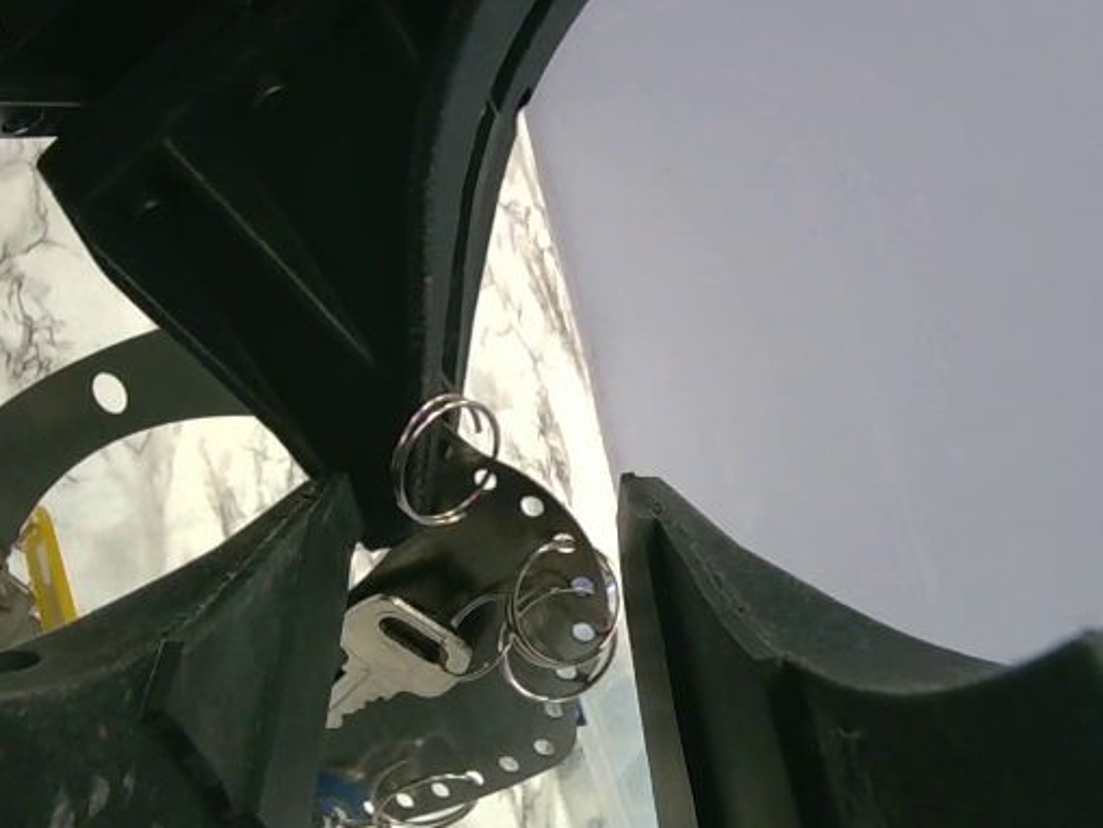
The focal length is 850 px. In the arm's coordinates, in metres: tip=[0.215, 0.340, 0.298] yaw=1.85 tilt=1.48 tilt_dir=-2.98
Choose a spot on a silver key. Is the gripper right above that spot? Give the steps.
Silver key: pixel (399, 651)
Going straight down, the gripper lands at: (447, 509)
Gap right in the image ≈ 0.010 m, after correcting for the viewing angle (in raw pixels, the point is left of the landing spot)
Gap up in the image ≈ -0.020 m
Image right, in the arm's axes = (cos(yaw), sin(yaw)) = (cos(1.85), sin(1.85)) = (-0.276, 0.961)
Image up, in the arm's axes = (-sin(yaw), cos(yaw)) = (-0.961, -0.276)
Move = gap right * image right + gap up * image up = 0.010 * (-0.276, 0.961) + (-0.020) * (-0.961, -0.276) = (0.016, 0.015) m
Target = tip + move = (0.215, 0.340) + (0.016, 0.015) = (0.231, 0.355) m
Distance to move = sqrt(0.016^2 + 0.015^2) = 0.022 m
Lined up (within 0.02 m)? 0.022 >= 0.02, so no
